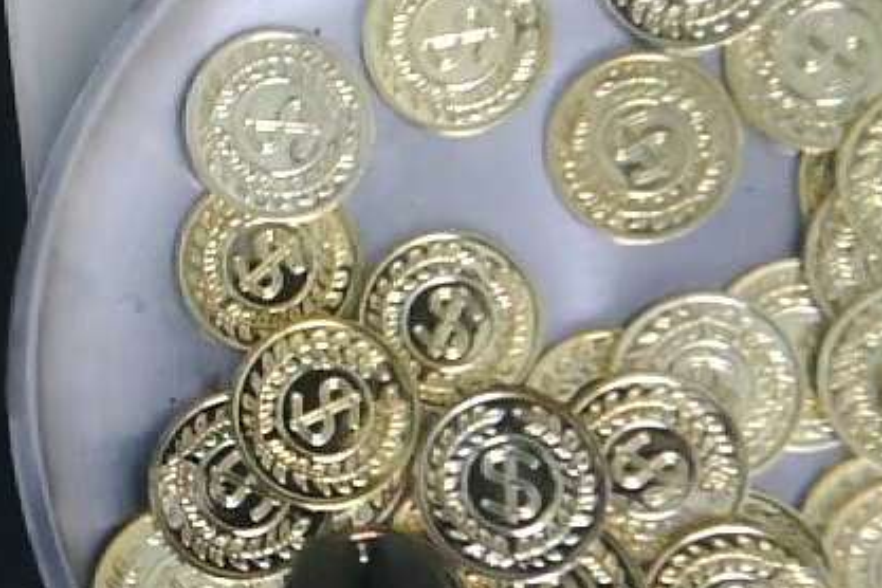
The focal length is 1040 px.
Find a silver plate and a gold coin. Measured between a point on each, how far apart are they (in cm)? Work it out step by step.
Silver plate: pixel (113, 354), depth ≈ 19.1 cm
Gold coin: pixel (455, 15), depth ≈ 18.9 cm
Gap in the image plane ≈ 8.8 cm
Depth gap = 19.1 - 18.9 = 0.2 cm
Straight-line distance = sqrt(gap in the image plane^2 + depth gap^2) = sqrt(8.8^2 + 0.2^2) = 8.8 cm
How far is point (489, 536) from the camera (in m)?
0.19
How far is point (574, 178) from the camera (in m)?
0.19
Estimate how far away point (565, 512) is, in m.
0.19
